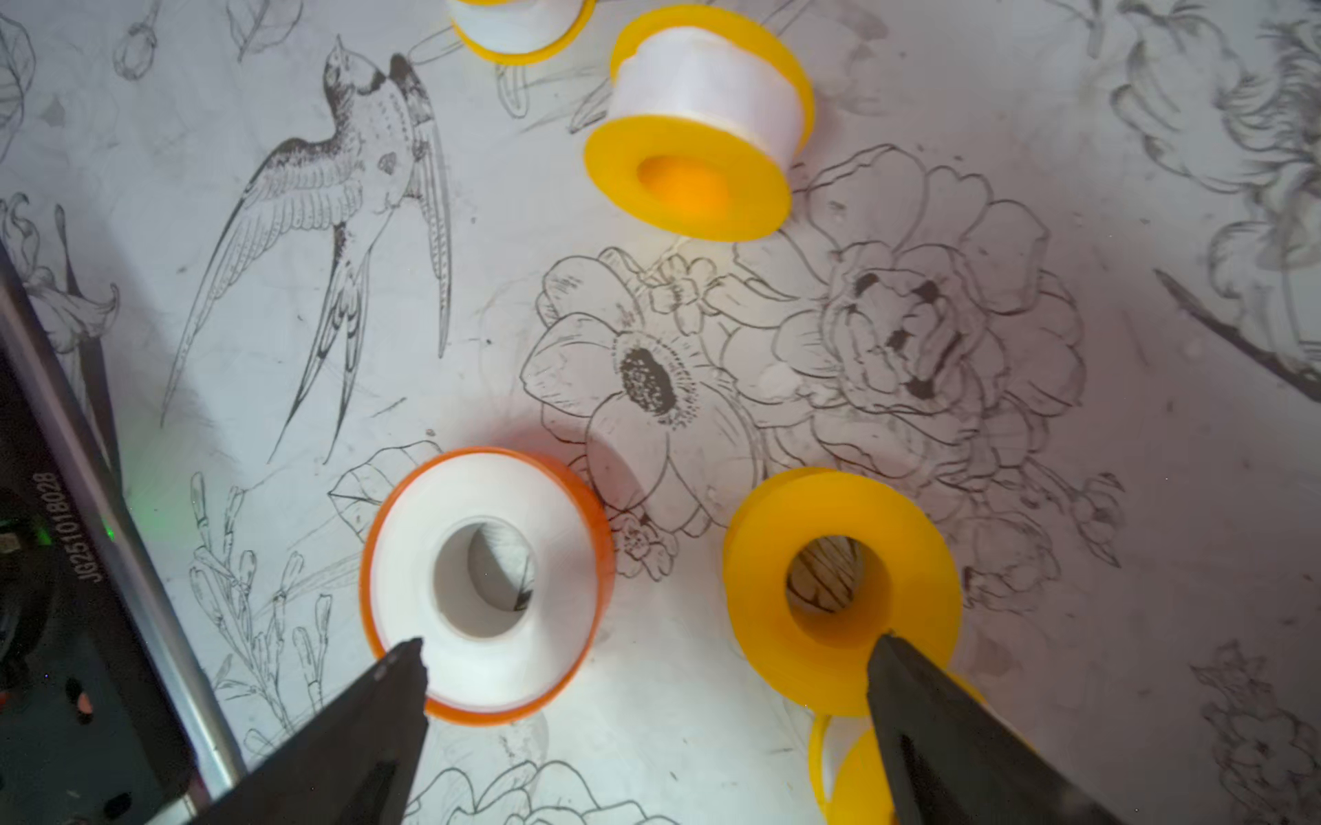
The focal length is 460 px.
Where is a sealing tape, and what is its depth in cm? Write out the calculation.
Location: (502, 660)
Edge pixels: (362, 562), (602, 611)
Apparent size = sqrt((602 - 362)^2 + (611 - 562)^2) = 245 px
True size ≈ 7.1 cm
Distance = focal length * true size / apparent size = 460 * 7.1 / 245 = 13.3 cm
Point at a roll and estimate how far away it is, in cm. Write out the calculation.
Location: (690, 150)
Edge pixels: (611, 97), (800, 148)
Apparent size = sqrt((800 - 611)^2 + (148 - 97)^2) = 196 px
True size ≈ 5.0 cm
Distance = focal length * true size / apparent size = 460 * 5.0 / 196 = 11.7 cm
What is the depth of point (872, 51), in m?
0.16
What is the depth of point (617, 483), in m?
0.15
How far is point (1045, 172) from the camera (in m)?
0.15
